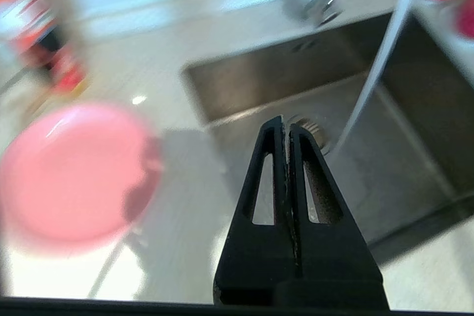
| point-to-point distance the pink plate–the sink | 727 millimeters |
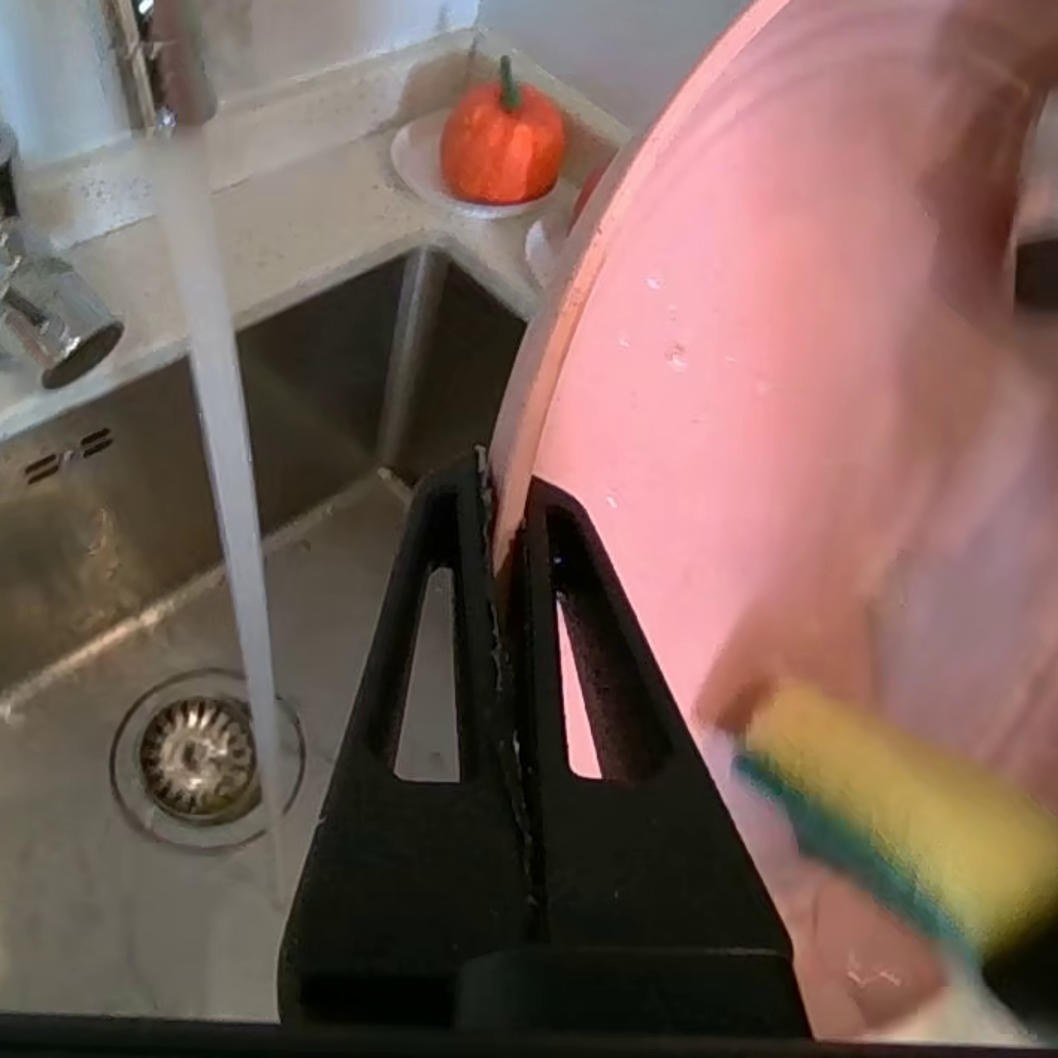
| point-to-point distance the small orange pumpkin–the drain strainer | 420 millimeters |
